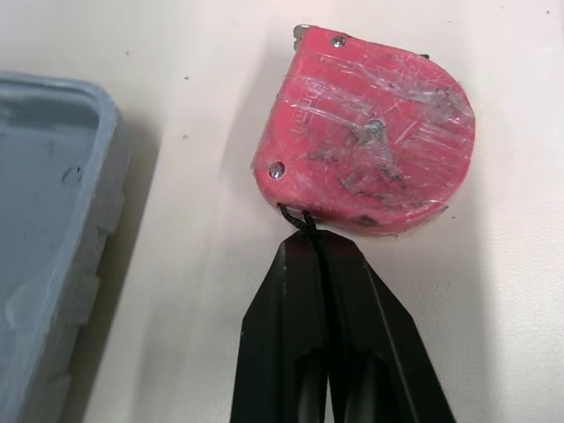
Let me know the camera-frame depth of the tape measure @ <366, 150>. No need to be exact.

Around 9 cm.

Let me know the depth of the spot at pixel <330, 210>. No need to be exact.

Around 9 cm.

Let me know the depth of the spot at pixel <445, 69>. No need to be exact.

Around 12 cm.

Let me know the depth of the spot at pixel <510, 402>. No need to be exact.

Around 8 cm.

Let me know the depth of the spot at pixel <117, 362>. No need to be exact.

Around 9 cm.

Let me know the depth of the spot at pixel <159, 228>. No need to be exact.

Around 10 cm.

